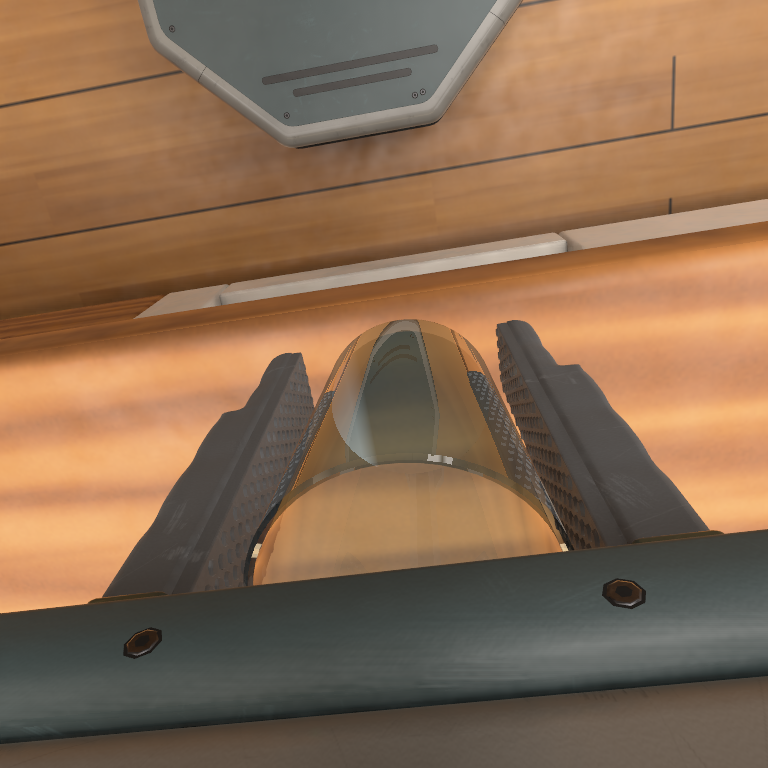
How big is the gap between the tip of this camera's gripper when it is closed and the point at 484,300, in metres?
0.104

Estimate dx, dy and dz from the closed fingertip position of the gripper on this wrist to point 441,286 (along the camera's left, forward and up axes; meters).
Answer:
(-0.023, 0.093, 0.044)

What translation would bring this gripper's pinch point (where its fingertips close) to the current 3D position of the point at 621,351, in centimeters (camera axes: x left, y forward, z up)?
(-11.5, 9.5, 1.1)

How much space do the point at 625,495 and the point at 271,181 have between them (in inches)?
44.89

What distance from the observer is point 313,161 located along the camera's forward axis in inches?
44.01

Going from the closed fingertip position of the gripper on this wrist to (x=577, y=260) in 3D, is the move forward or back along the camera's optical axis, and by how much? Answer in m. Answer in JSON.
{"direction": "forward", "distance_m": 0.092}

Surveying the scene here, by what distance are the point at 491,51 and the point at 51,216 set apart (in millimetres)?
896

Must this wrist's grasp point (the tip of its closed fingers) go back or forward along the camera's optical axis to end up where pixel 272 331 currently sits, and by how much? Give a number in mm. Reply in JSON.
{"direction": "forward", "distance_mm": 97}

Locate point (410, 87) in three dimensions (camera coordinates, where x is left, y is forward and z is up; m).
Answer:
(-0.037, 0.830, 0.416)

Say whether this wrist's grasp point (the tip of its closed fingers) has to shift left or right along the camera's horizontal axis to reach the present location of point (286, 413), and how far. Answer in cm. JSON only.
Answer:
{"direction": "left", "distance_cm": 3.5}

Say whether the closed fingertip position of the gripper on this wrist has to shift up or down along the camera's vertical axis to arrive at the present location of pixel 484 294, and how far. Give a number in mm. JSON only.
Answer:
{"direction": "up", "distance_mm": 39}

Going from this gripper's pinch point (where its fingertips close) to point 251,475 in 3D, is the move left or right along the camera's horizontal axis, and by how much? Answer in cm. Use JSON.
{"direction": "left", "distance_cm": 3.7}

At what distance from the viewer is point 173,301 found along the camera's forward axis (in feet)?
3.610

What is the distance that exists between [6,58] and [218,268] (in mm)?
510

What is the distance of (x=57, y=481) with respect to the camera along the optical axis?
0.346m

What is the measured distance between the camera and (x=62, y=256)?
1206 millimetres

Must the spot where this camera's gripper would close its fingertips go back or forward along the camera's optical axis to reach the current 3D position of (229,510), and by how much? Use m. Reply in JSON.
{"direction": "back", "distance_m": 0.088}

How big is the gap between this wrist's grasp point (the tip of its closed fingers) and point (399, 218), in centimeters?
99.9

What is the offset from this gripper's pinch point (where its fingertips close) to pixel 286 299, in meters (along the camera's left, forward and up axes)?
(0.060, 0.118, 0.041)

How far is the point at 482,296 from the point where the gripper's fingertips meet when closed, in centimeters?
10.4
